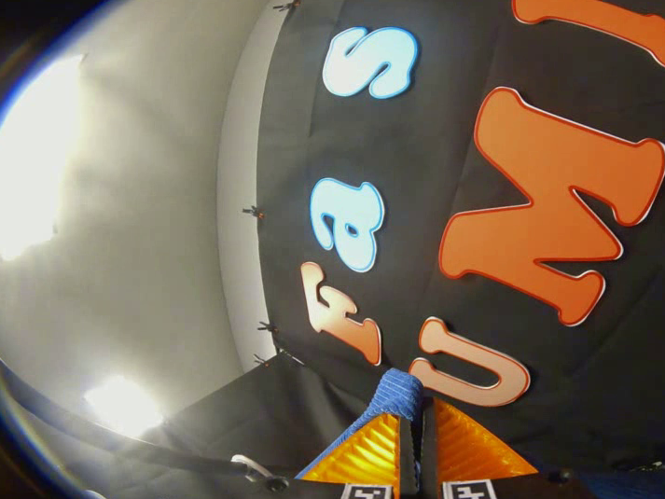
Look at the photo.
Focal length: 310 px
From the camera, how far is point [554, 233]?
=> Around 376 mm
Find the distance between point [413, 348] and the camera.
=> Around 661 mm
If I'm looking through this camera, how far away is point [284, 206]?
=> Around 881 mm
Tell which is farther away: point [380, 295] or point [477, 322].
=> Point [380, 295]
